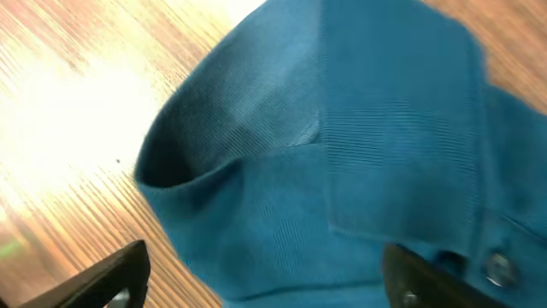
### Depth of the surface at x=54, y=51 from the viewer?
0.221m

### need distance the surface at x=510, y=59 to the surface at x=54, y=51
0.317m

### Is the camera closer to the surface at x=35, y=282 than to the surface at x=510, y=59? Yes or no?
No

### Range to the surface at x=468, y=292?
0.061m

### Find the depth of the surface at x=181, y=72.
0.200m

### Camera distance of the surface at x=68, y=14?
0.211m

### For the log: distance between the surface at x=35, y=282 and the surface at x=468, y=292?
0.372m

